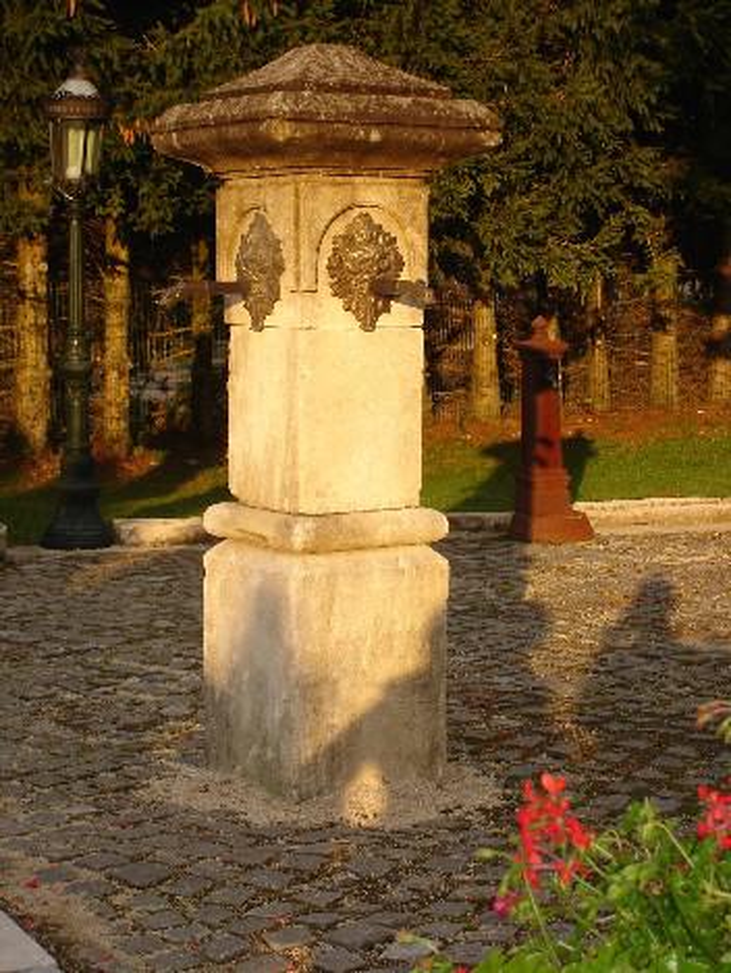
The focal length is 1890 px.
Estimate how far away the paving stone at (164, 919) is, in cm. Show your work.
Edge pixels: (141, 919), (187, 919)
Actual span ≈ 13.6 cm
Span in pixels = 187 - 141 = 46 px
Depth = focal length * actual span / span in pixels = 1890 * 13.6 / 46 = 558.8 cm
